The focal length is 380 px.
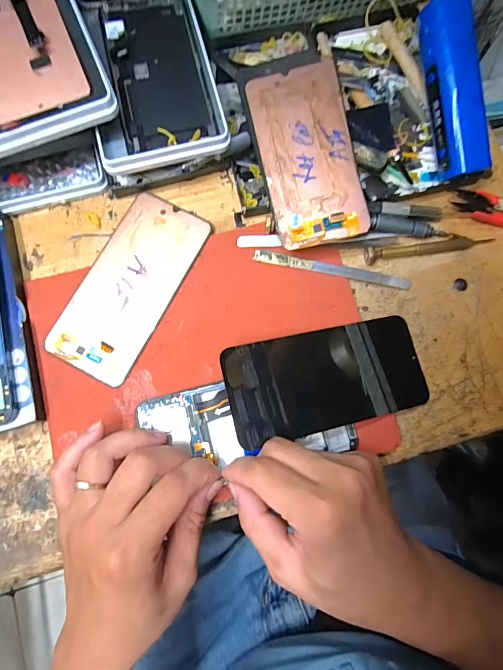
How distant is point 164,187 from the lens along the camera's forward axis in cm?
32.7

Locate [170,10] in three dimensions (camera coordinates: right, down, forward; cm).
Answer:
(-6.8, -27.1, 31.9)

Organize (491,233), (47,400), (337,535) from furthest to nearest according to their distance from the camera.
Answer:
(491,233)
(47,400)
(337,535)

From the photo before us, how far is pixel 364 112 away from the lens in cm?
32.3

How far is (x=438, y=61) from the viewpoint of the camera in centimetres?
28.8

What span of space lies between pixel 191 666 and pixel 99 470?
293 millimetres

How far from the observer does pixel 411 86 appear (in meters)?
0.34

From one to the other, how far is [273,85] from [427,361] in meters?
0.25

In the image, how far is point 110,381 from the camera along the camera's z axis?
290mm

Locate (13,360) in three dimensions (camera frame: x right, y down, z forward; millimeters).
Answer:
(-184, 19, 295)

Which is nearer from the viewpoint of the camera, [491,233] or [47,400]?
[47,400]

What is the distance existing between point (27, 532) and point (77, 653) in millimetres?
89

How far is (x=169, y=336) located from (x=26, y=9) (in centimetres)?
26.0

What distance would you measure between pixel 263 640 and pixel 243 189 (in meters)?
0.42

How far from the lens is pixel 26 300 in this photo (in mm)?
303

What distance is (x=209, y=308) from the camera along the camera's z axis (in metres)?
0.30

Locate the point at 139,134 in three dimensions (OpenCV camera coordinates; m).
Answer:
(-0.086, -0.156, 0.296)

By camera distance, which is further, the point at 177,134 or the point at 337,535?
the point at 177,134

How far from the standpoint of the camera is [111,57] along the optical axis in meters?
0.30

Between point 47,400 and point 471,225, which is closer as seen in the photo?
point 47,400

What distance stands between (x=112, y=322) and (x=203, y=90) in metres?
0.20

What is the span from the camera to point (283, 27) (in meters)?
0.34

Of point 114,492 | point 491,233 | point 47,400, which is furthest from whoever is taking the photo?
point 491,233
